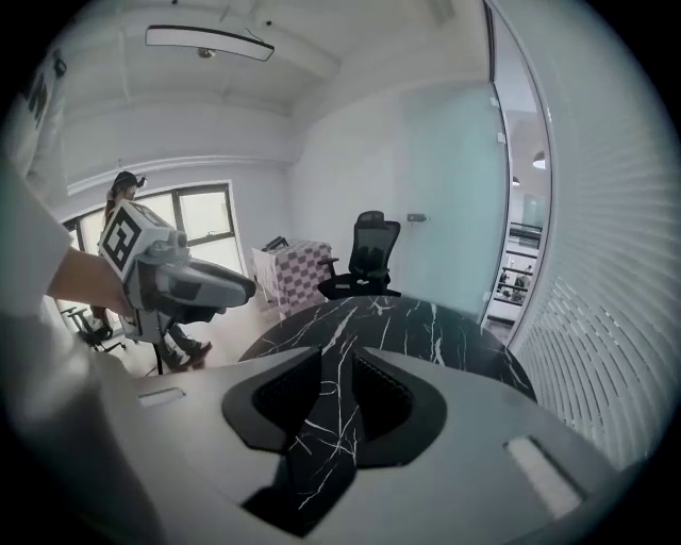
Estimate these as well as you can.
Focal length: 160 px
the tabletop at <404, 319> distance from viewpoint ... 1.8 feet.
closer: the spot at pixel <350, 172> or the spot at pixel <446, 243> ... The spot at pixel <446, 243>.
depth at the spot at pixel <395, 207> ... 5.5 feet.
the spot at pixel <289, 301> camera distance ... 5.0 feet.
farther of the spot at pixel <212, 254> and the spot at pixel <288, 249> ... The spot at pixel <212, 254>.
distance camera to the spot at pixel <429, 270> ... 5.2 feet.
